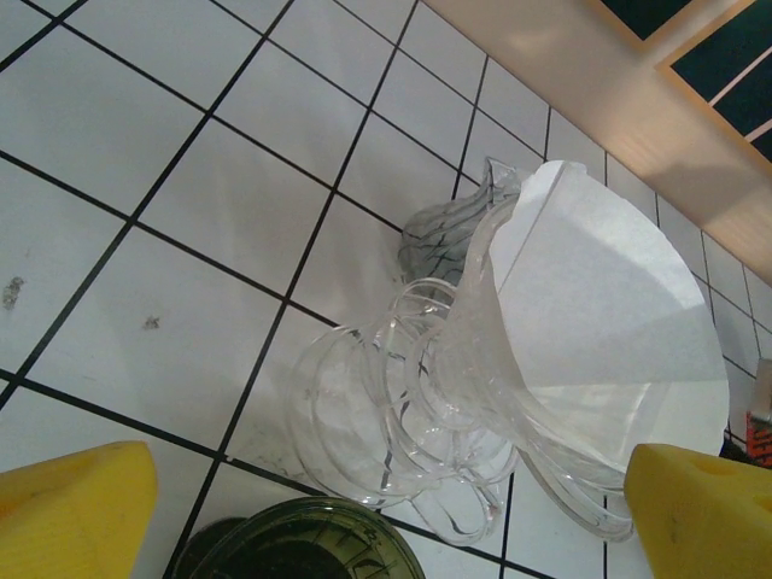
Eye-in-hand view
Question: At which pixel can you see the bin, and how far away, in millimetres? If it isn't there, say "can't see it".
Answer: can't see it

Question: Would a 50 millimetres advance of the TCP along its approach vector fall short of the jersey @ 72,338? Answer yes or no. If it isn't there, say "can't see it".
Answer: can't see it

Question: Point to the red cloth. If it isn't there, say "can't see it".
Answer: can't see it

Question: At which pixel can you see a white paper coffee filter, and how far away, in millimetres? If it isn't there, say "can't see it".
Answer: 603,300, 183 millimetres

